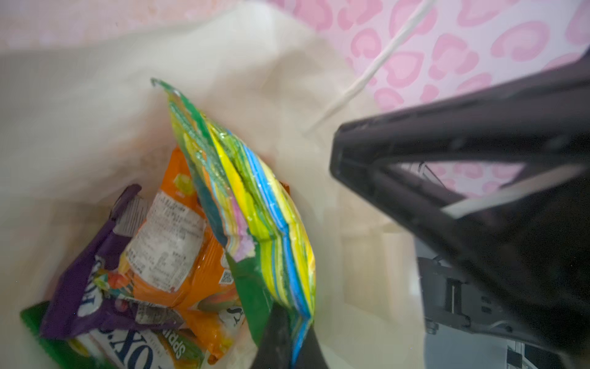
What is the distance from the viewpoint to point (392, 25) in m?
0.37

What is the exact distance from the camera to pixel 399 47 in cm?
39.1

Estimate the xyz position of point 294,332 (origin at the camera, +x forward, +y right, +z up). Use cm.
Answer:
(6.7, 0.2, -4.5)

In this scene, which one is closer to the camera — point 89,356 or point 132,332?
point 89,356

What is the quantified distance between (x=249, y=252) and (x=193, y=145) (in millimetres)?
49

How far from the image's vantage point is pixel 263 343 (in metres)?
0.06

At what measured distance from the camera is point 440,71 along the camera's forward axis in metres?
0.39

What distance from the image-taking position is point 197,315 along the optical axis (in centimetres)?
17.4

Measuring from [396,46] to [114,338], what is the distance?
54.4 centimetres

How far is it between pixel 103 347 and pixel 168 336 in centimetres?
4.7

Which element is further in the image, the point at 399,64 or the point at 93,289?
the point at 399,64

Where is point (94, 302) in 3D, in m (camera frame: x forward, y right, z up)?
(0.151, -0.142, -0.081)

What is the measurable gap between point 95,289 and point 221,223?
0.483 feet

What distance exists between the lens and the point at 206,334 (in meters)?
0.17

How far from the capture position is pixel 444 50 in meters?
0.36

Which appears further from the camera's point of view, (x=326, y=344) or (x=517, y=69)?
(x=517, y=69)

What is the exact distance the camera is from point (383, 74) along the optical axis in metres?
0.44
